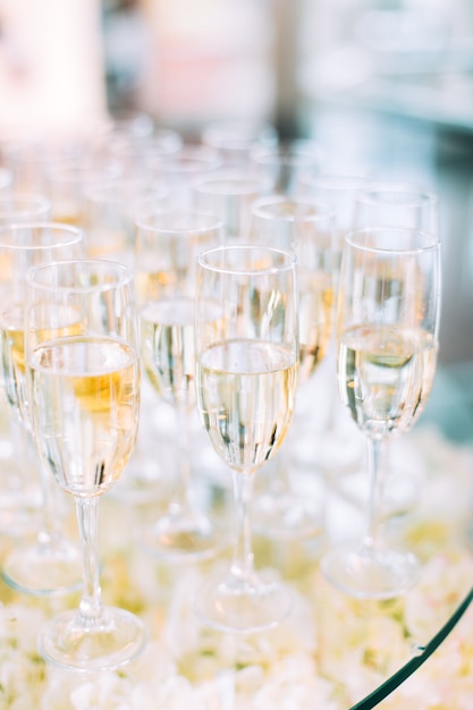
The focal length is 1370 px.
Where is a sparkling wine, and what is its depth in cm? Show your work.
Pixel: (85, 410)
Edges: (83, 337), (87, 496)
Size in the image = sqrt((87 - 83)^2 + (496 - 337)^2) = 159 px
Real size ≈ 7.7 cm
Distance from the camera = focal length * real size / size in the image = 1370 * 7.7 / 159 = 66.3 cm
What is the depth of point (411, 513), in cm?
86.0
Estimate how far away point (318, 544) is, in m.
0.824
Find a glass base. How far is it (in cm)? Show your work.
Pixel: (92, 640)
Edges: (37, 644), (145, 636)
Size in the image = sqrt((145 - 37)^2 + (644 - 636)^2) = 108 px
Real size ≈ 5.7 cm
Distance from the camera = focal length * real size / size in the image = 1370 * 5.7 / 108 = 72.3 cm
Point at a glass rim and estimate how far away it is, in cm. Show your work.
Pixel: (68, 270)
Edges: (26, 276), (132, 273)
Size in the image = sqrt((132 - 26)^2 + (276 - 273)^2) = 106 px
Real size ≈ 5.3 cm
Distance from the camera = focal length * real size / size in the image = 1370 * 5.3 / 106 = 68.5 cm
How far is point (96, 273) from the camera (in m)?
0.706
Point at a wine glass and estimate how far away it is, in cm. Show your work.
Pixel: (86, 430)
Edges: (79, 260), (93, 668)
Size in the image = sqrt((93 - 79)^2 + (668 - 260)^2) = 408 px
Real size ≈ 20.0 cm
Distance from the camera = focal length * real size / size in the image = 1370 * 20.0 / 408 = 67.2 cm
